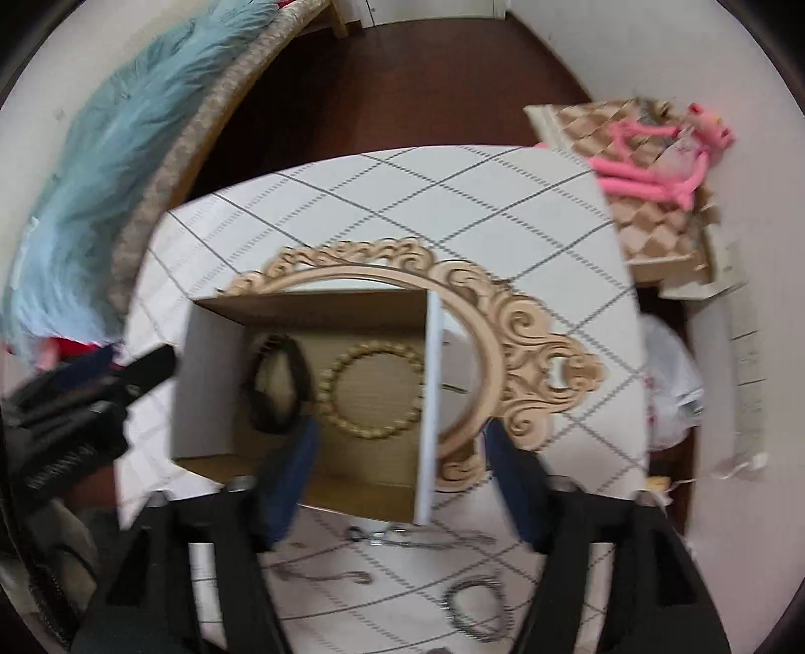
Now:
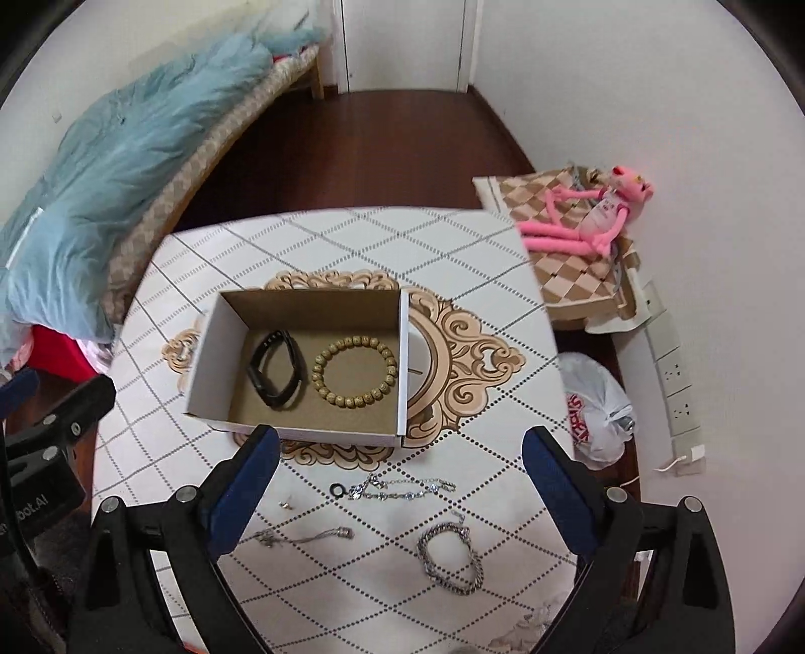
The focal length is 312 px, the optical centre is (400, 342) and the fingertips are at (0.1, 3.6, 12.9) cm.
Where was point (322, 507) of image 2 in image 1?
[338, 549]
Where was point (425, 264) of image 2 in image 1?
[472, 225]
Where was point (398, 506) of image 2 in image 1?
[425, 556]
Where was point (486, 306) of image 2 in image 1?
[556, 290]
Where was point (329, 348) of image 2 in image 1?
[341, 358]
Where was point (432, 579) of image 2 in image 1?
[456, 626]
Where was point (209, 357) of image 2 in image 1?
[191, 378]
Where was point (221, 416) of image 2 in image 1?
[219, 443]
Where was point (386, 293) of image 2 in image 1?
[404, 294]
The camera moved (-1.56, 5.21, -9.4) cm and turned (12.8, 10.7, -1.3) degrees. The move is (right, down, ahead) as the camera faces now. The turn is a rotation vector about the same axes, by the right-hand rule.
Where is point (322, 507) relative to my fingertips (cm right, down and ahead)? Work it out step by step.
Match in image 1: (338, 549)
Lens distortion: too large to triangulate
Estimated depth ≈ 23.9 cm
Right of the camera ≈ -6.9 cm
Down from the camera ≈ 14.5 cm
From the fingertips = (right, down, depth) − fingertips = (-6.9, 14.5, 23.9) − (0.1, 3.6, 12.9) = (-7.0, 10.9, 11.0) cm
Would closing now pinch that exact spot? no
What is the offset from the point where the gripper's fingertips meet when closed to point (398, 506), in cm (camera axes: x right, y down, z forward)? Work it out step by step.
Match in image 1: (425, 556)
Lens distortion: too large to triangulate
Estimated depth ≈ 24.2 cm
Right of the camera ≈ -0.2 cm
Down from the camera ≈ 14.2 cm
From the fingertips = (right, down, depth) − fingertips = (-0.2, 14.2, 24.2) − (0.1, 3.6, 12.9) = (-0.3, 10.6, 11.3) cm
Would closing now pinch that exact spot? no
